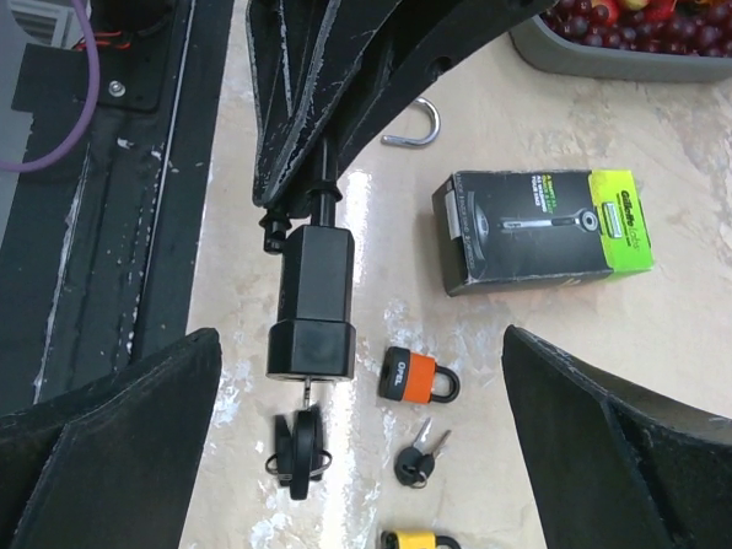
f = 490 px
I'd like to know which is nearer the camera: the surface at x=159, y=111 or the surface at x=604, y=541. -> the surface at x=604, y=541
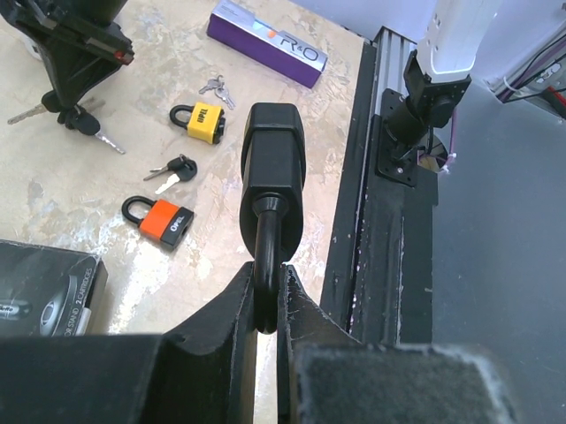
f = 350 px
I'd like to know which is nearer the camera: the surface at x=366, y=236 or the surface at x=456, y=37. -> the surface at x=456, y=37
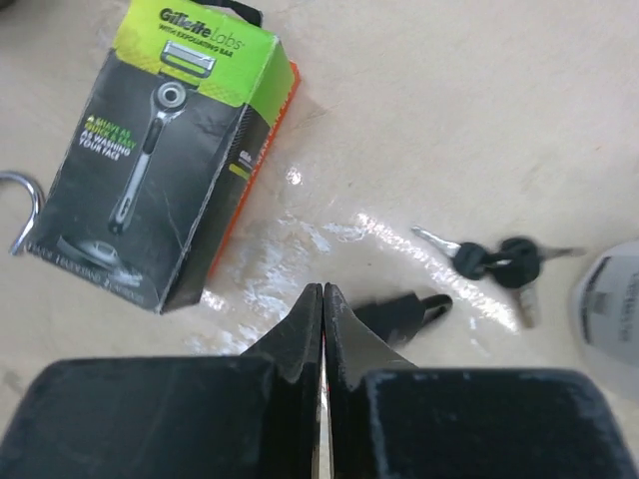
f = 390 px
I'd like to know which is nearer the camera: the surface at x=221, y=231 or the surface at x=297, y=172. -> the surface at x=221, y=231
